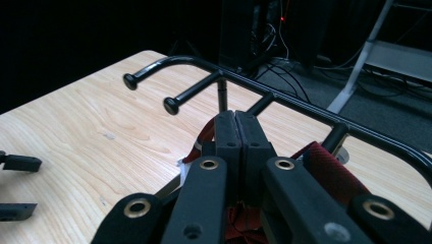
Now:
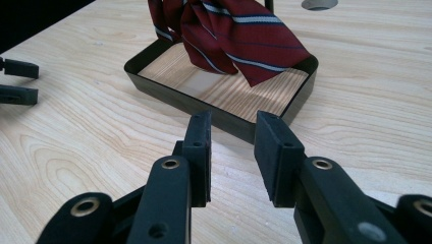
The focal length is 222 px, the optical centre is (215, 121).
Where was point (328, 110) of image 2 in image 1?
out of view
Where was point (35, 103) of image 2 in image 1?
[29, 216]
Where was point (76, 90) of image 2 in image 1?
[79, 208]
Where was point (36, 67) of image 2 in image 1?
[38, 162]
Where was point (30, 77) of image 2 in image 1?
[28, 171]
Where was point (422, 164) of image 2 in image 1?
out of view
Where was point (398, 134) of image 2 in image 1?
out of view
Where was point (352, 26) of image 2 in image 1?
hidden
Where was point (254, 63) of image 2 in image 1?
out of view
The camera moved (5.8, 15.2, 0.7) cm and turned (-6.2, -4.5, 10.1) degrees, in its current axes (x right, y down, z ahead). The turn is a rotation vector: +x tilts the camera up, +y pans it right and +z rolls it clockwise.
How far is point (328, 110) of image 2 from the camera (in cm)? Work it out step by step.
Match in image 1: out of view, so can't triangulate
Depth by eye: about 19.5 cm
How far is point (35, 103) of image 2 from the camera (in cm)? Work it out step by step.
Match in image 1: (29, 216)
Lens distortion: small
With the camera's turn undone = (29, 216) rotated by (6.2, 4.5, -10.1) degrees = (79, 211)
Parallax in y = 211 - 103 = 108 px
Pixels from centre = 211 - 121 = 90 px
Depth = (focal length * move down - pixels from centre * move ahead) / parallax = (222 * 15.2 - 90 * 0.7) / 108 = (3374.4 - 63) / 108 = 3311.4 / 108 = 30.7 cm
